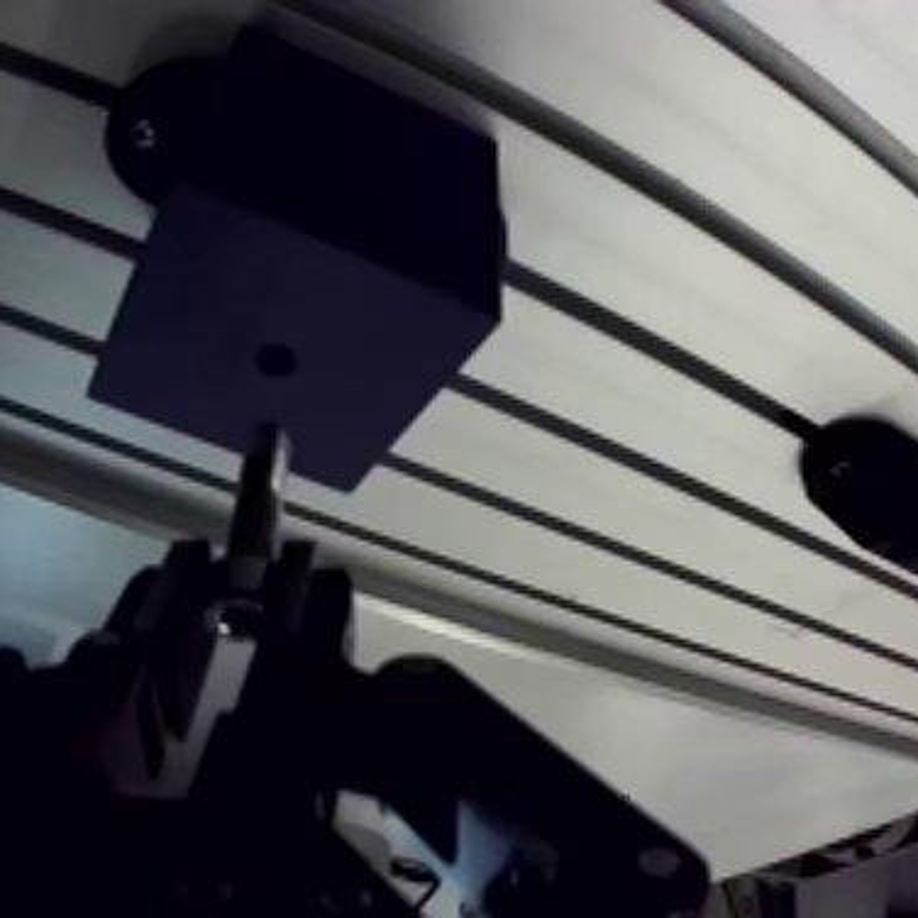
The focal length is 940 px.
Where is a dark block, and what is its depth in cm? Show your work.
Pixel: (311, 311)
Opposite edges: (162, 208), (479, 342)
Apparent size = √((479 - 162)² + (342 - 208)²) = 344 px
Real size ≈ 7.3 cm
Depth = focal length × real size / apparent size = 940 × 7.3 / 344 = 19.9 cm
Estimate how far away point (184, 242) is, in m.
0.183
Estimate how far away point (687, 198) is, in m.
0.256
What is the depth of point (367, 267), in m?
0.187
